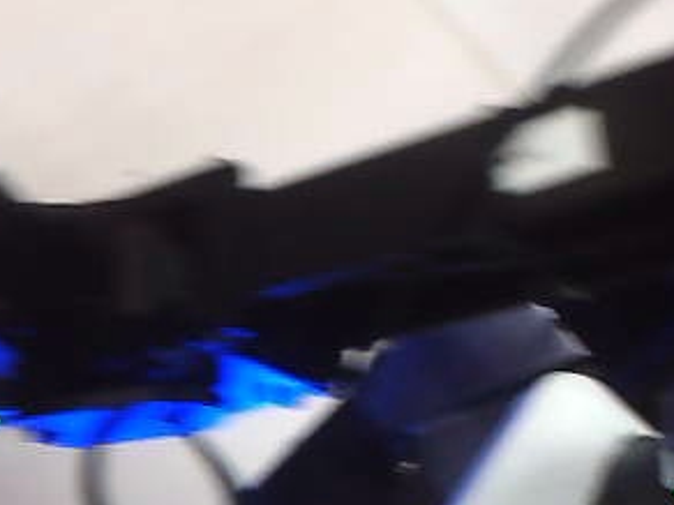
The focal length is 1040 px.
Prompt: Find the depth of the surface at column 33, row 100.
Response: Approx. 52.7 cm

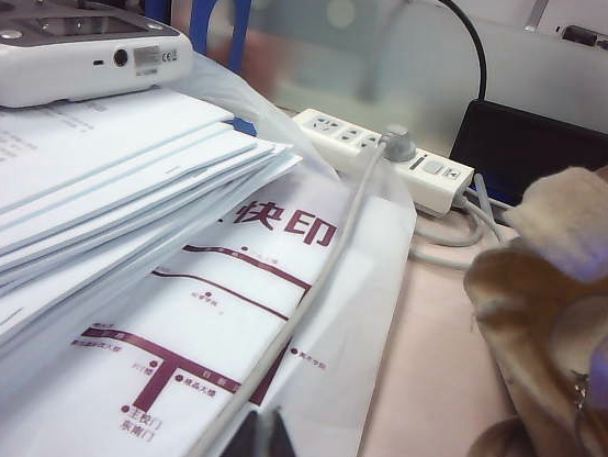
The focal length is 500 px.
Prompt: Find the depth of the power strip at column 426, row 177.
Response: Approx. 46.7 cm

